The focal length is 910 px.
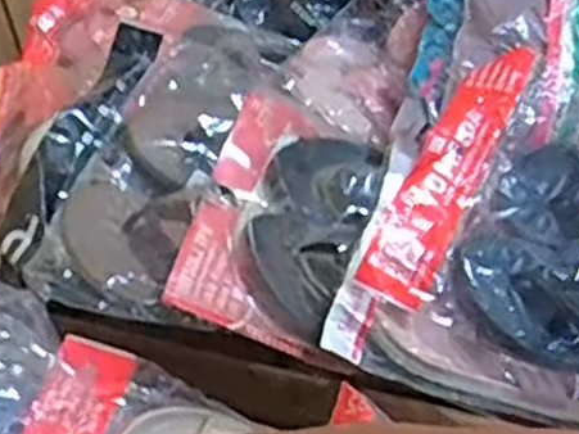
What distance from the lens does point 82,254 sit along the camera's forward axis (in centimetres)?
68.1

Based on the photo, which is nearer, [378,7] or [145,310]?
[145,310]

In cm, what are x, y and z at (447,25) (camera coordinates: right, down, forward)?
(14.0, -17.1, 79.1)

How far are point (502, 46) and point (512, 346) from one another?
0.935ft

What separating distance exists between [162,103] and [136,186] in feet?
0.253

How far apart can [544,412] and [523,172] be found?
0.183 metres

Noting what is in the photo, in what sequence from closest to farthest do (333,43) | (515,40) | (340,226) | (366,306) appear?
(366,306) → (340,226) → (515,40) → (333,43)

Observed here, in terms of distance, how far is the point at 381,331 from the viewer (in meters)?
0.631

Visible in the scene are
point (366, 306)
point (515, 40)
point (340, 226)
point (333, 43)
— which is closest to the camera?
point (366, 306)

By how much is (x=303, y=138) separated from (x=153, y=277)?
168 millimetres

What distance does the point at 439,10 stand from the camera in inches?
31.87

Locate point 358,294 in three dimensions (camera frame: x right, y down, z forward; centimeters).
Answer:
(4.9, 5.4, 63.4)

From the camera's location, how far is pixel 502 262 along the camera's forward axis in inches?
25.93

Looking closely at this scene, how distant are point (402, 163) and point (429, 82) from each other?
0.073 meters

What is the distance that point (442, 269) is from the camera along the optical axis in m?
0.647

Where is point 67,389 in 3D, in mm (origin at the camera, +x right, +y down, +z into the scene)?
(-144, 112, 610)

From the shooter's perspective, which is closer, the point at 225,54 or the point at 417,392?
the point at 417,392

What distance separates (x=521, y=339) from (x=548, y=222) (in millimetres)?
109

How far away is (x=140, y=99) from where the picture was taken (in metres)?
0.791

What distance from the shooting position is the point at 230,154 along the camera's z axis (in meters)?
0.731

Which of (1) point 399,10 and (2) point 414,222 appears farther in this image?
(1) point 399,10

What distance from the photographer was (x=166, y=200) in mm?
698

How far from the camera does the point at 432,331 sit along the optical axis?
63.8 cm
